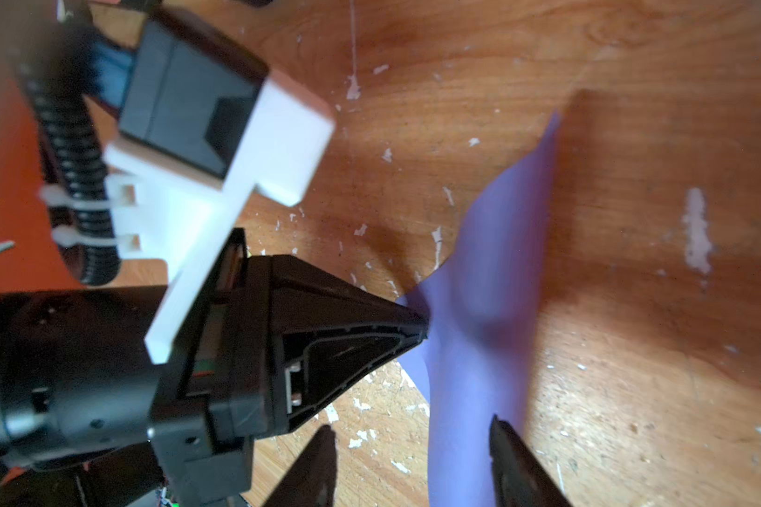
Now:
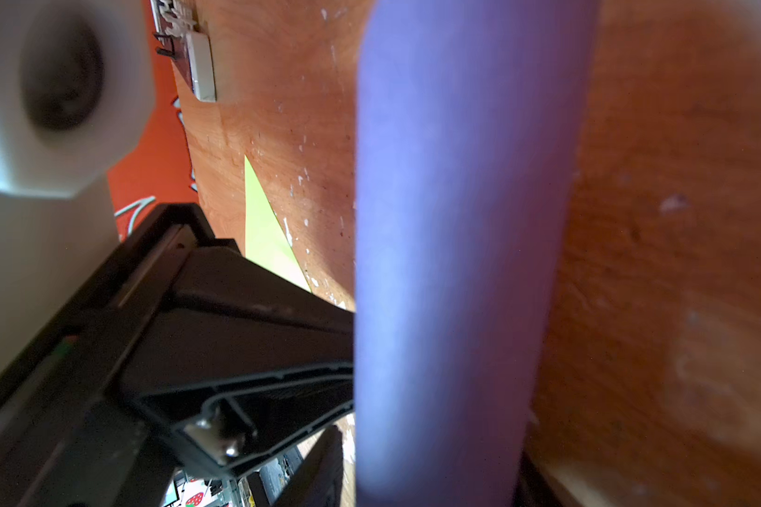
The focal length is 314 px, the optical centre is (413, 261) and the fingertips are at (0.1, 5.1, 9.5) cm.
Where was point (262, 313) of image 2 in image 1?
[331, 292]
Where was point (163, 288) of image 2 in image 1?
[267, 275]
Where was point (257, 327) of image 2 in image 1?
[333, 302]
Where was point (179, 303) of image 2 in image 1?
[282, 284]
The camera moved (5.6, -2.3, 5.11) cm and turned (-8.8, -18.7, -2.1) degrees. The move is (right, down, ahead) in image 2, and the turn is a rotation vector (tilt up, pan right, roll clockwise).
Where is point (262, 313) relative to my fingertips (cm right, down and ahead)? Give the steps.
Match in image 1: (331, 292)
Lens distortion: small
With the camera's turn undone = (331, 292) rotated by (8.8, 18.7, 2.1) degrees = (435, 242)
Parallax in x = 435 − 262 = 173 px
Pixels from centre = 435 − 413 = 22 px
Depth = (focal length × move right − pixels from centre × move ahead) ÷ parallax = (314 × 5.6 − 22 × 5.11) ÷ 173 = (1758.4 − 112.42) ÷ 173 = 1645.98 ÷ 173 = 9.5 cm
Right of the camera = (x − centre x) × depth ÷ focal length = (262 − 413) × 9.5 ÷ 314 = -4.6 cm
Down from the camera = (y − centre y) × depth ÷ focal length = (313 − 261) × 9.5 ÷ 314 = 1.6 cm
Offset = (right, down, depth) − fingertips = (-4.6, 1.6, 9.5) − (0.1, 5.1, 9.5) = (-4.7, -3.5, 0.0) cm
Between the fingers? no
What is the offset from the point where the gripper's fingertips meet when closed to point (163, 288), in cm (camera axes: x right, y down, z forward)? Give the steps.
Match in image 1: (267, 275)
Lens distortion: small
With the camera's turn undone = (267, 275) rotated by (8.8, 18.7, 2.1) degrees = (379, 224)
Parallax in x = 379 − 163 = 216 px
Pixels from centre = 379 − 413 = -34 px
Depth = (focal length × move right − pixels from centre × move ahead) ÷ parallax = (314 × 5.6 − (-34) × 5.11) ÷ 216 = (1758.4 − (-173.74)) ÷ 216 = 1932.14 ÷ 216 = 8.9 cm
Right of the camera = (x − centre x) × depth ÷ focal length = (163 − 413) × 8.9 ÷ 314 = -7.1 cm
Down from the camera = (y − centre y) × depth ÷ focal length = (288 − 261) × 8.9 ÷ 314 = 0.8 cm
Offset = (right, down, depth) − fingertips = (-7.1, 0.8, 8.9) − (0.1, 5.1, 9.5) = (-7.2, -4.3, -0.6) cm
Between the fingers? no
